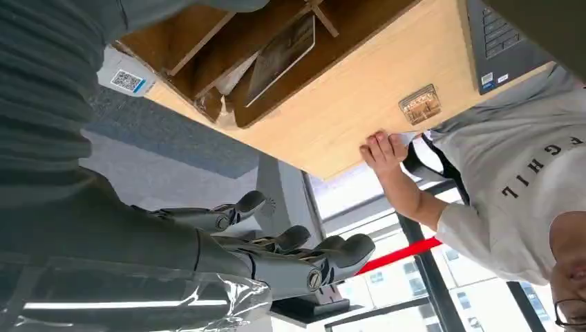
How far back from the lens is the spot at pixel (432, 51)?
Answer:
39.9 centimeters
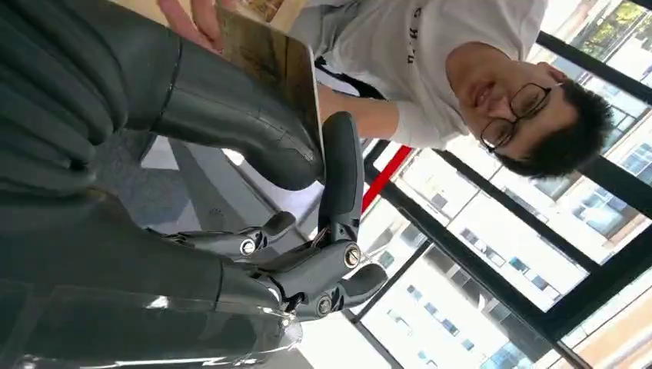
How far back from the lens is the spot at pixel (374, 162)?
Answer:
382.6 centimeters
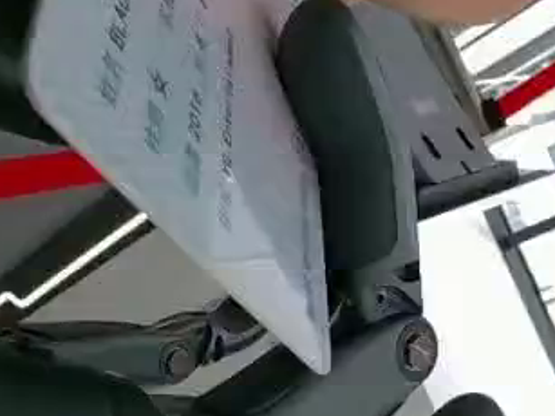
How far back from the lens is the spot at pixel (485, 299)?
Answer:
351.3 centimeters
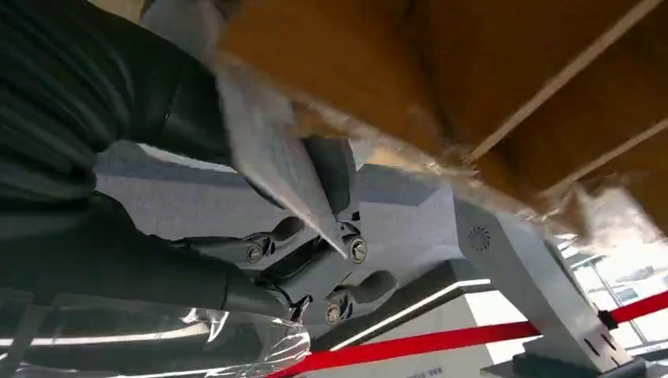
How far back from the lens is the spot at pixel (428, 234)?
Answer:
247.0 centimeters
